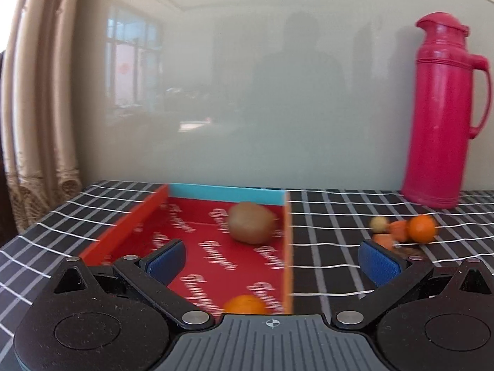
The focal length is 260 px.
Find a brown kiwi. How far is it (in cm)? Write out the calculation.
Position in the image: (251, 222)
Edge pixels: (226, 217), (276, 230)
Size in the image = √((276 - 226)² + (230 - 217)²) = 52 px
Real size ≈ 6.2 cm
Distance from the camera = focal length × real size / size in the image = 260 × 6.2 / 52 = 31.0 cm
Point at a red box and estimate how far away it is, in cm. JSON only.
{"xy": [125, 234], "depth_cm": 24.2}
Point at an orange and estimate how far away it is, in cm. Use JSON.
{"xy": [246, 305], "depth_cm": 17.3}
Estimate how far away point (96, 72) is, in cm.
50.3
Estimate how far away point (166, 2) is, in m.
0.46
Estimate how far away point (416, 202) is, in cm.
46.4
